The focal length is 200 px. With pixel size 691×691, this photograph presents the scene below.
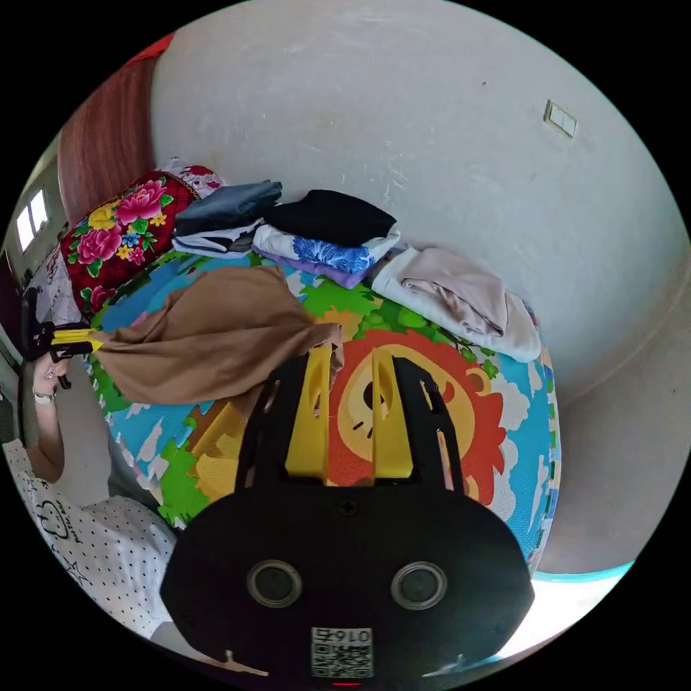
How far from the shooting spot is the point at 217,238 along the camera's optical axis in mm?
518

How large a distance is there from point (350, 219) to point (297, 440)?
0.565 metres

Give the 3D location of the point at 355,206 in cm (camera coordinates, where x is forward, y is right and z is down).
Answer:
(52.9, 2.0, -44.0)

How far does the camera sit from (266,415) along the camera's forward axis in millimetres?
74

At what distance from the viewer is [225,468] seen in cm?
26.2

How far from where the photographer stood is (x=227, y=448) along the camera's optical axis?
0.923ft

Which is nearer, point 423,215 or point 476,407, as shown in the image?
point 476,407

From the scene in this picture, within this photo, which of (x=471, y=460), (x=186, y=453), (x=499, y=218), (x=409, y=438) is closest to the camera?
(x=409, y=438)

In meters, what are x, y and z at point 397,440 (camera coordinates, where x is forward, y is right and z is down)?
(0.068, 0.018, 0.032)

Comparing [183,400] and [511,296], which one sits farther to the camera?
[511,296]

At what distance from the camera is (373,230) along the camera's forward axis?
0.471 metres

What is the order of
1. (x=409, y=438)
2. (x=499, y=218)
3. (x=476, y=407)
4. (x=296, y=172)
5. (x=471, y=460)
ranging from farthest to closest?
(x=296, y=172) > (x=499, y=218) > (x=476, y=407) > (x=471, y=460) > (x=409, y=438)

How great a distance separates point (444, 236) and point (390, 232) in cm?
24.3

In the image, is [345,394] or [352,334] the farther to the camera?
[352,334]

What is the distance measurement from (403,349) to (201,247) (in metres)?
0.764

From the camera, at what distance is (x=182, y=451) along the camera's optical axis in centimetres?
26.0

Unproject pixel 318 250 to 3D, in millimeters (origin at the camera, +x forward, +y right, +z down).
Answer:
(467, -75, -250)

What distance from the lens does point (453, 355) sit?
1.469 feet

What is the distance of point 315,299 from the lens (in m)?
0.503

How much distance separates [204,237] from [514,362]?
1047mm

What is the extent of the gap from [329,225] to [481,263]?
1.949 ft

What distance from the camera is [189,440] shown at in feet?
0.897

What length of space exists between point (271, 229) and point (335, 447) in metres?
0.606
